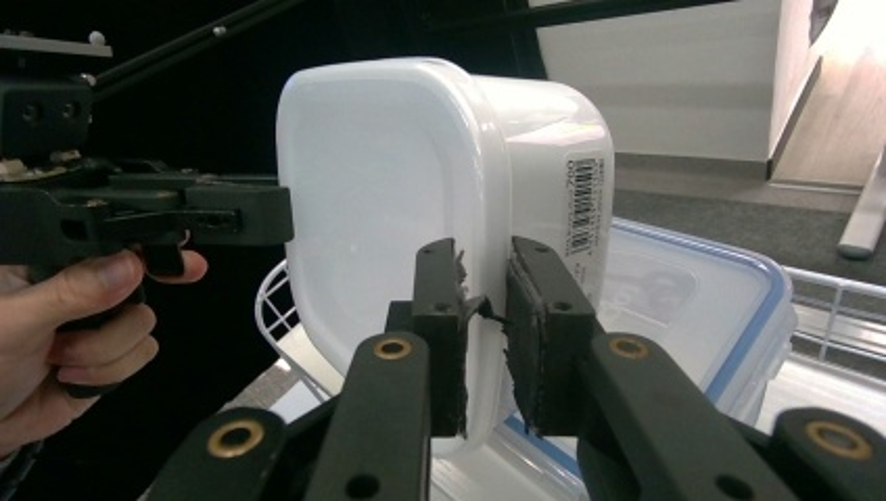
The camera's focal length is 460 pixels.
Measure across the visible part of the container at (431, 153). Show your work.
Real size ≈ 12.9 cm
Edge pixels: (296, 222), (610, 194)
Size in pixels = √((610 − 296)² + (222 − 194)²) = 315 px
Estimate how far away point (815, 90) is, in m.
1.76
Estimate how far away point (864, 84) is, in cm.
168.6
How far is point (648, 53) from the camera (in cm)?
148.6
